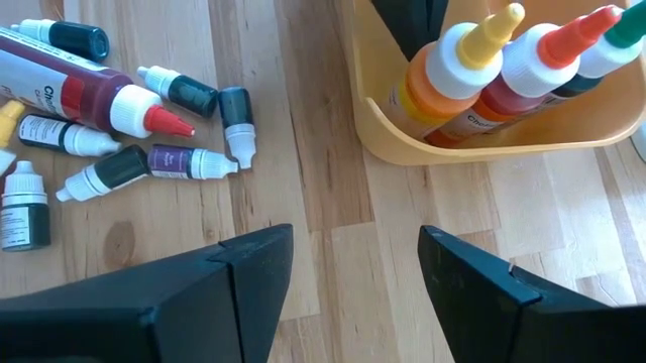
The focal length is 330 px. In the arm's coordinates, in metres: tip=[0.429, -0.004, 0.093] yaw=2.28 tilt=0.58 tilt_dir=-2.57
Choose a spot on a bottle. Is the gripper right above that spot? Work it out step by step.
Bottle: pixel (66, 85)
Going straight down, the gripper lands at: (330, 246)
Offset right in the image ~ -0.141 m
Offset up in the image ~ 0.078 m
Image right, in the arm's axes = (cos(yaw), sin(yaw)) = (cos(2.28), sin(2.28)) = (-0.651, 0.759)
Image up, in the arm's axes = (-sin(yaw), cos(yaw)) = (-0.759, -0.651)
Move = offset right * image right + offset up * image up = -0.141 * (-0.651, 0.759) + 0.078 * (-0.759, -0.651) = (0.033, -0.158) m
Goal = tip + move = (0.429, -0.004) + (0.033, -0.158) = (0.462, -0.162) m
Length of the move = sqrt(0.033**2 + (-0.158)**2) = 0.161 m
Lined up (within 0.02 m)? 0.161 >= 0.02, so no
